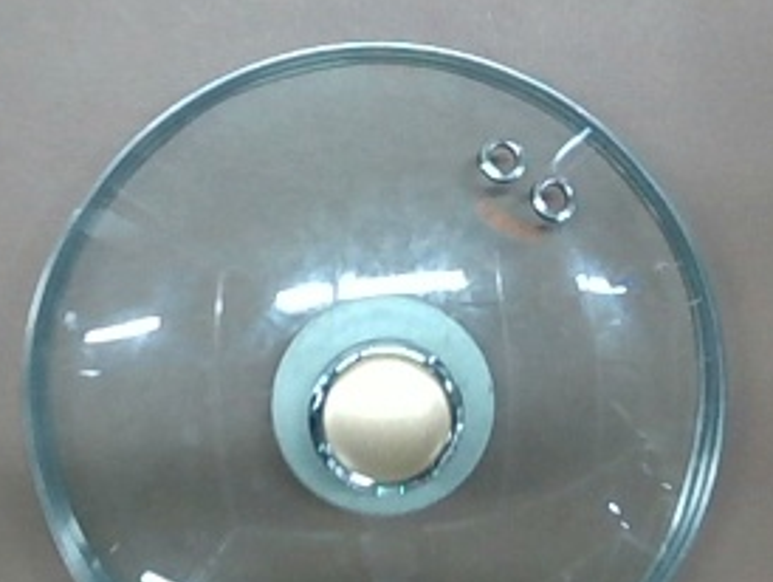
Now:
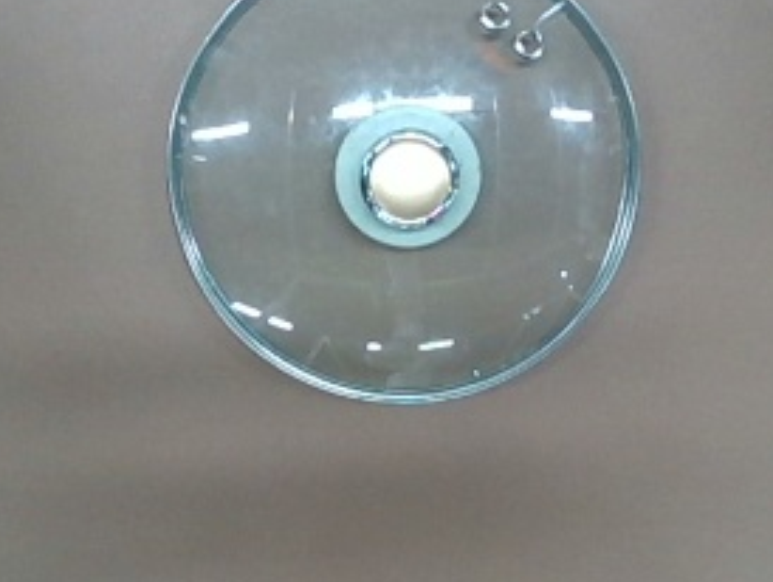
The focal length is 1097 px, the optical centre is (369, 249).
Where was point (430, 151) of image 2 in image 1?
[415, 370]
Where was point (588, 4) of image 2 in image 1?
[630, 137]
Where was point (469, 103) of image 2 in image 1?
[470, 290]
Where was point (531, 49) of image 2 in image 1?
[557, 207]
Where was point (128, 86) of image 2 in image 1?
out of view
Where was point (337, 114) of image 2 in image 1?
[272, 314]
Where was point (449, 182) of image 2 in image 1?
[447, 415]
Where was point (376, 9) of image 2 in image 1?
[327, 158]
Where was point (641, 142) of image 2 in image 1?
[720, 330]
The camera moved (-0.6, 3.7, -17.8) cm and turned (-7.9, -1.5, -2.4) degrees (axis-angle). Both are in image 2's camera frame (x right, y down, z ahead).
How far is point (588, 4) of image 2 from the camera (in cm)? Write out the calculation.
Match in image 1: (630, 137)
Lens distortion: small
Without the rotation = (630, 137) rotated by (7.9, 1.5, 2.4) degrees = (675, -8)
Parallax in x = 675 - 588 = 87 px
Pixels from centre = 675 - 369 = 306 px
Depth = (focal length * move right - pixels from centre * move ahead) / parallax = (1097 * (-0.6) - 306 * (-17.8)) / 87 = (-658.2 - (-5446.8)) / 87 = 4788.6 / 87 = 55.0 cm
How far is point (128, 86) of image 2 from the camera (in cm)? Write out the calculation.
Match in image 1: out of view, so can't triangulate
Depth by eye ~ 55.1 cm
